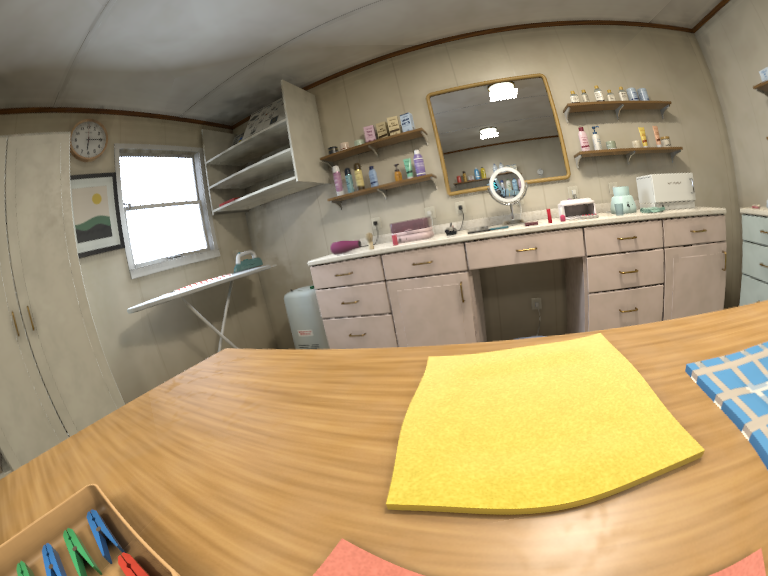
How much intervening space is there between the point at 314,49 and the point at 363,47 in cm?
34.1

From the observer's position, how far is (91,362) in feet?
3.151

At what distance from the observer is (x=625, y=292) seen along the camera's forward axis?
126.1cm

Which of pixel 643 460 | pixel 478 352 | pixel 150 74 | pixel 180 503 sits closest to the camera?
pixel 643 460

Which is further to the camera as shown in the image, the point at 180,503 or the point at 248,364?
the point at 248,364

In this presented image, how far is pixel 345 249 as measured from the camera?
6.103 ft

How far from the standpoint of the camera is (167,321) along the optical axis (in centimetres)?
178.3

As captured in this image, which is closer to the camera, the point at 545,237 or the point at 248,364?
the point at 248,364

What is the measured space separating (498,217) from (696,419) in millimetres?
1898

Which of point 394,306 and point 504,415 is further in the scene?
point 394,306

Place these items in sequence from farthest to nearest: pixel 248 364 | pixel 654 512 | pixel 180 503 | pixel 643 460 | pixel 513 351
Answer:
pixel 248 364
pixel 513 351
pixel 180 503
pixel 643 460
pixel 654 512

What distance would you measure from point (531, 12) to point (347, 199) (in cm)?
192.0

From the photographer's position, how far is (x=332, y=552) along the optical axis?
12.7cm

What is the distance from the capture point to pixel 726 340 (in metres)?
0.191

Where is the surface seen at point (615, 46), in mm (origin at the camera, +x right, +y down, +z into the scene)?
(1601, -1670, 1238)

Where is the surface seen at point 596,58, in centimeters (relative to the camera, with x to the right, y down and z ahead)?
(143.8, -155.3, 133.1)

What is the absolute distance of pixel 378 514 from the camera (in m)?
0.159

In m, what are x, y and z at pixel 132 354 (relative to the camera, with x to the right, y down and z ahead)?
(-1.604, 0.424, 1.488)

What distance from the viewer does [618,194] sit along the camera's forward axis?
4.301ft

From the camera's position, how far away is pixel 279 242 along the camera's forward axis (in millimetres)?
2534

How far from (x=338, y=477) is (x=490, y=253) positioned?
143.4cm

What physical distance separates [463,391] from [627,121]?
2.242 m

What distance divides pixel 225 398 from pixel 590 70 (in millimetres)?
2477
